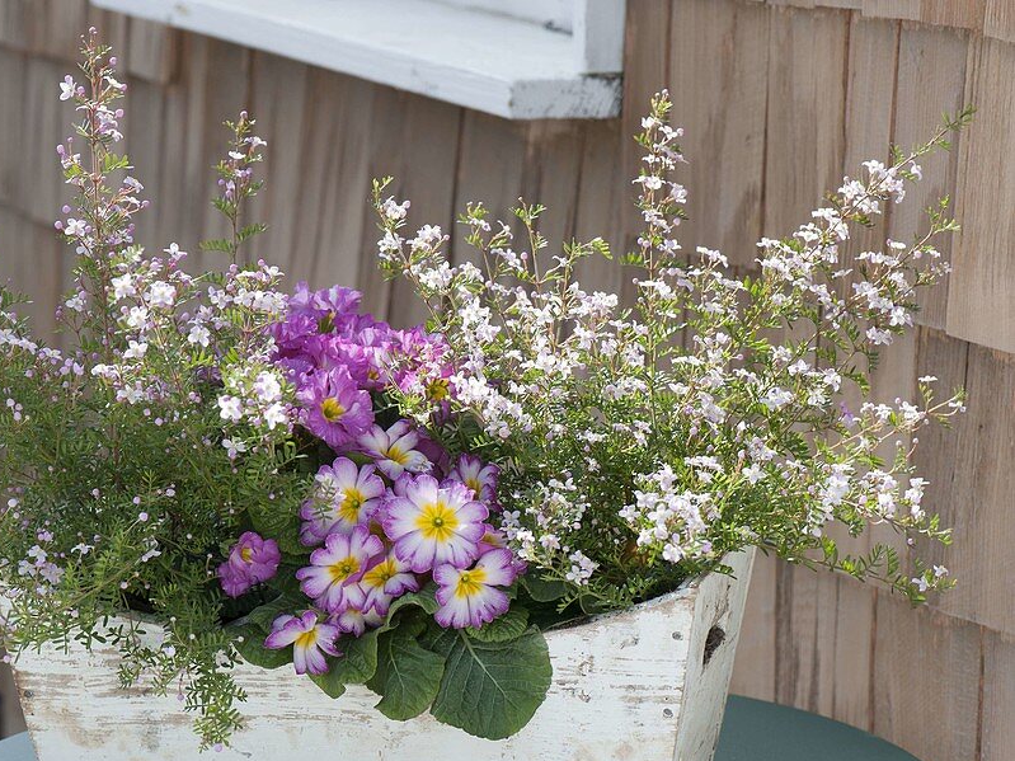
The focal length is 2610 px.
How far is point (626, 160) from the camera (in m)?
1.87
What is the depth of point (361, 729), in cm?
142.9
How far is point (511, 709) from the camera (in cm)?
137.9
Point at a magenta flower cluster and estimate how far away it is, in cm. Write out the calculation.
Position in the image: (375, 489)
Edges: (344, 289), (386, 619)
Span in the image = √((386 − 344)² + (619 − 289)²) = 333 px
Physical span ≈ 17.6 cm
Depth = focal length × physical span ÷ span in the image = 2610 × 17.6 ÷ 333 = 137.9 cm
